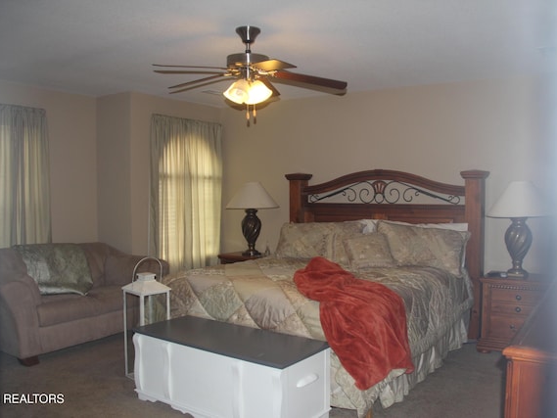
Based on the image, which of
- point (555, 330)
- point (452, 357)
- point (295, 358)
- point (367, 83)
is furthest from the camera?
point (367, 83)

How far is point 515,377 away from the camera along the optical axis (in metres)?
1.64

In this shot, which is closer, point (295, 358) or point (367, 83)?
point (295, 358)

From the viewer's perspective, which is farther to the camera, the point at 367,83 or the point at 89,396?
the point at 367,83

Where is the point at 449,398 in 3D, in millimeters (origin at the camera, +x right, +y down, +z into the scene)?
(1170, 1297, 3314)

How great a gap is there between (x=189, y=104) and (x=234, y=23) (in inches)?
116

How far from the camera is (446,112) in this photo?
15.9 ft

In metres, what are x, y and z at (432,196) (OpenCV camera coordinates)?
(1.56, -0.13, 4.94)

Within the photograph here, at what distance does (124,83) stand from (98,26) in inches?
70.4

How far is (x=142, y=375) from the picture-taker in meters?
3.30

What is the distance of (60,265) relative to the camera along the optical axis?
15.4 feet

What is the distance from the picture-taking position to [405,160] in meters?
5.10

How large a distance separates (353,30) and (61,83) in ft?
10.7

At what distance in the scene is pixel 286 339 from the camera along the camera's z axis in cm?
302

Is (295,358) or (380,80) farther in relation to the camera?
(380,80)

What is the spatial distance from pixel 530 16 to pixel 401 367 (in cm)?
232

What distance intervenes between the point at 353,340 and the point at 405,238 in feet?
5.83

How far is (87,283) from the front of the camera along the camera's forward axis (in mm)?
4735

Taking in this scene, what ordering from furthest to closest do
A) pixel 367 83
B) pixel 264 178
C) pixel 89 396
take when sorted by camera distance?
pixel 264 178
pixel 367 83
pixel 89 396

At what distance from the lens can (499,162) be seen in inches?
181

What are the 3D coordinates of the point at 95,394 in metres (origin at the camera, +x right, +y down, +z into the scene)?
(-1.28, 1.29, 3.44)

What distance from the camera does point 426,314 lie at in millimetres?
3542

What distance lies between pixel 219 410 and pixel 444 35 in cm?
290
